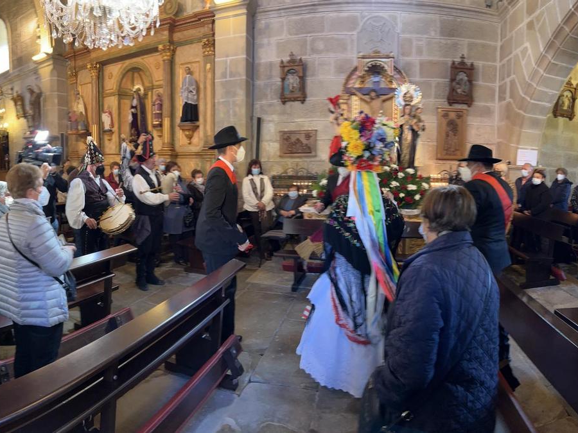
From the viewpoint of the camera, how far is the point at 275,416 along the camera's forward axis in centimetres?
257

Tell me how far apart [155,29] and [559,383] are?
10.3 meters

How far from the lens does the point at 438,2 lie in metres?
8.69

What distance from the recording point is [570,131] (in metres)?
10.9

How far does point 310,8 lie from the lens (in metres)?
8.63

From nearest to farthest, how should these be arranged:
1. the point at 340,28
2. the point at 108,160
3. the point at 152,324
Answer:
the point at 152,324, the point at 340,28, the point at 108,160

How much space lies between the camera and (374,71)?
337 inches

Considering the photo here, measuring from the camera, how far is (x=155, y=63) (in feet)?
33.3

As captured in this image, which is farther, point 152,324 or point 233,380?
point 233,380

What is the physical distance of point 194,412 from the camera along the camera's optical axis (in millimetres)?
2319

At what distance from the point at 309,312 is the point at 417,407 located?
1455 mm

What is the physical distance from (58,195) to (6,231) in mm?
7002

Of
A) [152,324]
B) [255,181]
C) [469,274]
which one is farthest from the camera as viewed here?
[255,181]

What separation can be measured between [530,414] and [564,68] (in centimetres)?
721

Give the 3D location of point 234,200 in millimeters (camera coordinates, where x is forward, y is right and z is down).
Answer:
(3590, -481, -139)

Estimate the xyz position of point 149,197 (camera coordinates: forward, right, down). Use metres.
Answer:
(5.34, -1.83, -0.25)

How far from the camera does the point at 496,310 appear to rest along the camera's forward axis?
165 centimetres

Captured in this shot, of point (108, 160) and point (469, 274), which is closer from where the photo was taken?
point (469, 274)

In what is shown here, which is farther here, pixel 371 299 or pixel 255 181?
pixel 255 181

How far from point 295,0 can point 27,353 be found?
8.42 m

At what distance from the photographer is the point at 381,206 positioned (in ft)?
9.24

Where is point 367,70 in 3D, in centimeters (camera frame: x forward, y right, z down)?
(853, 157, -296)

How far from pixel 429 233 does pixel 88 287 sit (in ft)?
10.5
